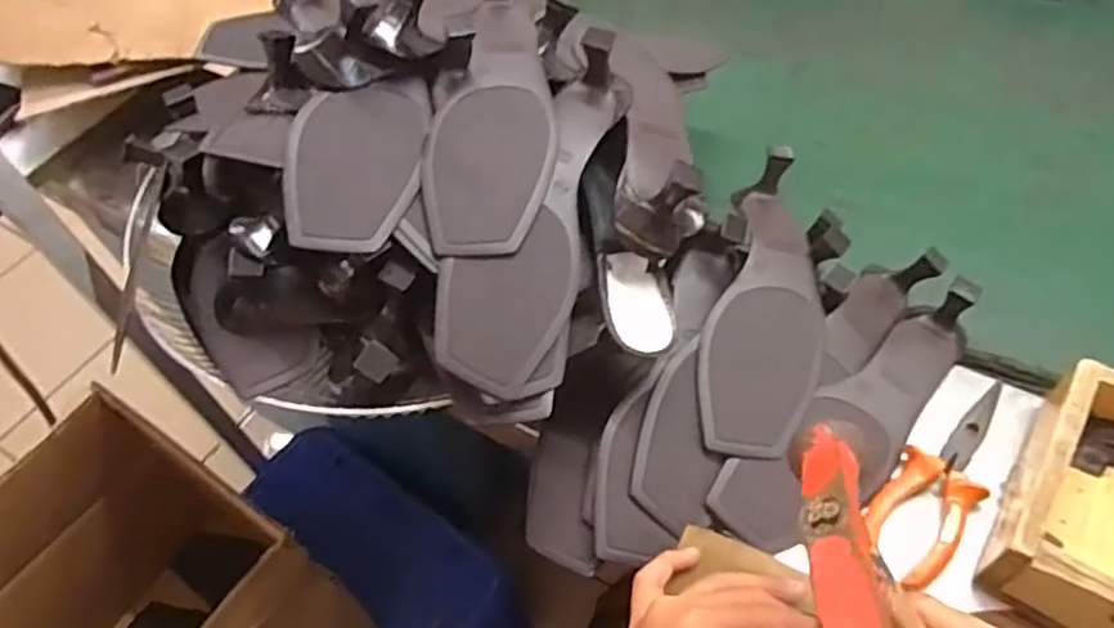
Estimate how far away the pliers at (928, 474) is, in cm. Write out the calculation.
Edges: (1000, 382), (902, 587)
Physical size across the view ≈ 14.6 cm
Size in pixels = √((1000 − 902)² + (587 − 382)²) = 227 px
Focal length ≈ 770 px
Distance from the camera = focal length × physical size ÷ size in pixels = 770 × 14.6 ÷ 227 = 49.5 cm
